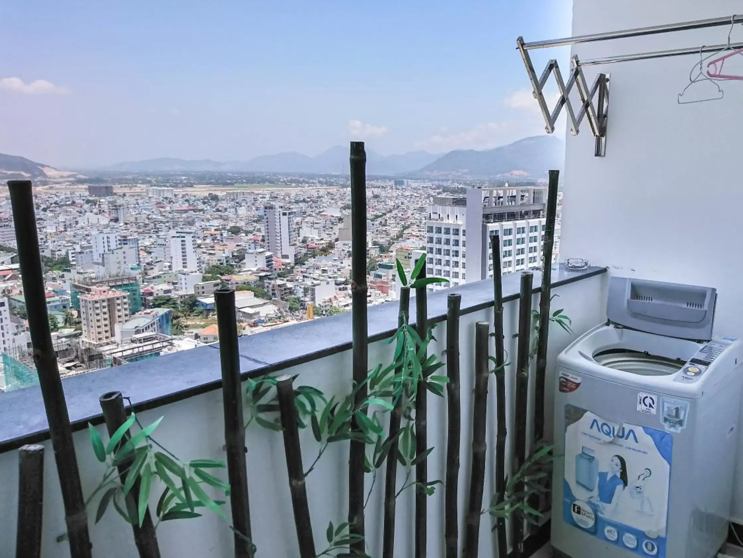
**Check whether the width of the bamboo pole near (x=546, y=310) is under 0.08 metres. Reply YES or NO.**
YES

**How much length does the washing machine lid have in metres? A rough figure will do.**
about 0.4 metres

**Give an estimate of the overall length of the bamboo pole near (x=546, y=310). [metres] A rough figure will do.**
about 1.3 metres

